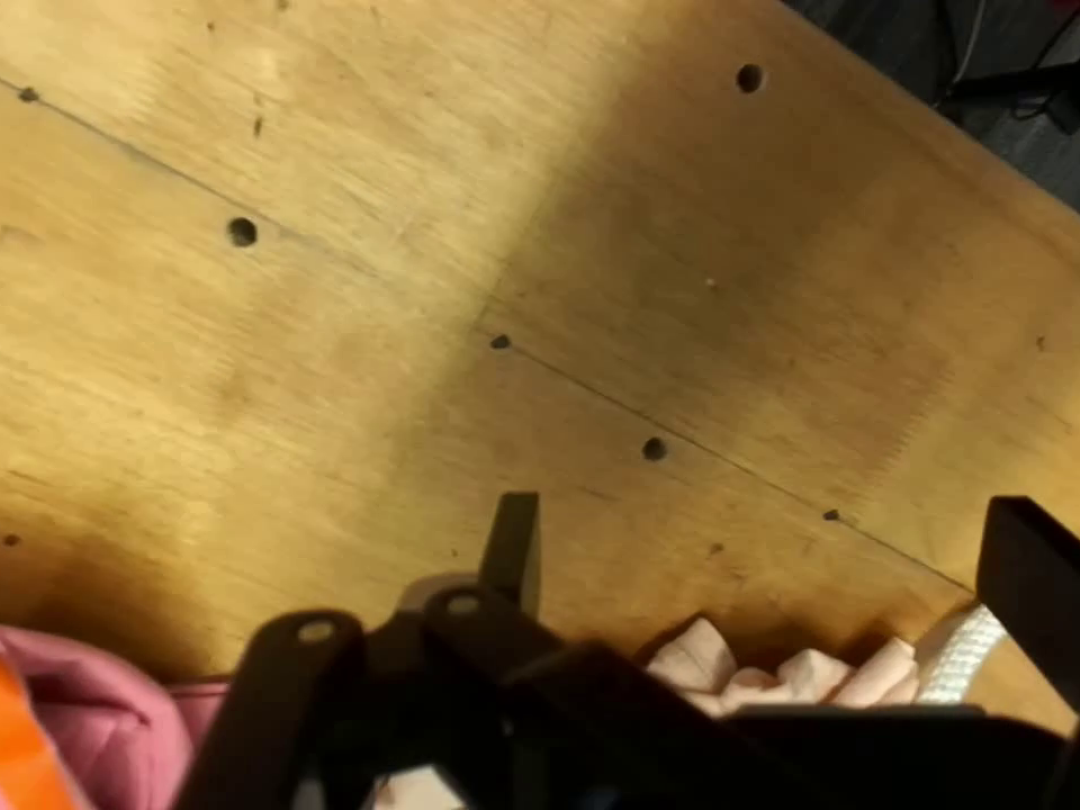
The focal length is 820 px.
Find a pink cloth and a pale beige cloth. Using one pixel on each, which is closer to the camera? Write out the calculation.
Pink cloth: at (126, 729), depth ≈ 27.0 cm
Pale beige cloth: at (816, 682), depth ≈ 31.9 cm
Comparison: 27.0 < 31.9
Closer: pink cloth
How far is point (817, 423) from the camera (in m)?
0.32
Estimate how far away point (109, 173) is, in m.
0.26
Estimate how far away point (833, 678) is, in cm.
32.6
